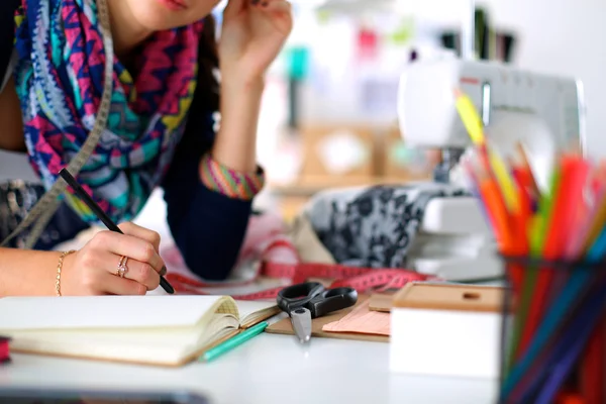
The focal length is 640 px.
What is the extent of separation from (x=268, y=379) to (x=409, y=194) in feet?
2.19

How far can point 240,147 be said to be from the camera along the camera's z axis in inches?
44.5

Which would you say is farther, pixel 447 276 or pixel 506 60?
pixel 506 60

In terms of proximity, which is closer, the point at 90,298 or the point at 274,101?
the point at 90,298

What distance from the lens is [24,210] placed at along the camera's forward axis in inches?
42.9

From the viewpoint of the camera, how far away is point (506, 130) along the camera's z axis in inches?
46.7

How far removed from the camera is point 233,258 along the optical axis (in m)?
1.18

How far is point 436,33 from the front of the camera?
131 inches

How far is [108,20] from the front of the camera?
101cm

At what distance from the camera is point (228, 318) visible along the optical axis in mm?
646

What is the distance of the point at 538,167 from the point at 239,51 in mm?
590

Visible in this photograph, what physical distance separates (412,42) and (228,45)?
2.64m

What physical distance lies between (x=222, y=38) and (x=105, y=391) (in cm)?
86

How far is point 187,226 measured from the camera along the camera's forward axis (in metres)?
1.20

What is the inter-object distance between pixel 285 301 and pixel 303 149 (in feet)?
9.29

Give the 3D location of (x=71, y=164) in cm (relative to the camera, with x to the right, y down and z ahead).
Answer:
(-36, -6, 101)

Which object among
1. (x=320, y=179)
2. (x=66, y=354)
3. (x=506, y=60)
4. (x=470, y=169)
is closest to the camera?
(x=470, y=169)

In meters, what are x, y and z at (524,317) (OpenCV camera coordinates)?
(0.12, 0.07, 0.36)

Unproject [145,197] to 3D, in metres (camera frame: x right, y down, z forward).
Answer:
(-0.29, -0.01, 1.19)

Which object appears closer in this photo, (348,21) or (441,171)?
(441,171)

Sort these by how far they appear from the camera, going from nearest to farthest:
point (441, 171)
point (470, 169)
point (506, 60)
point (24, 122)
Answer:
point (470, 169), point (24, 122), point (441, 171), point (506, 60)

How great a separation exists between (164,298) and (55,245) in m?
0.74

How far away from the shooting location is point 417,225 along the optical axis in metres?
1.11
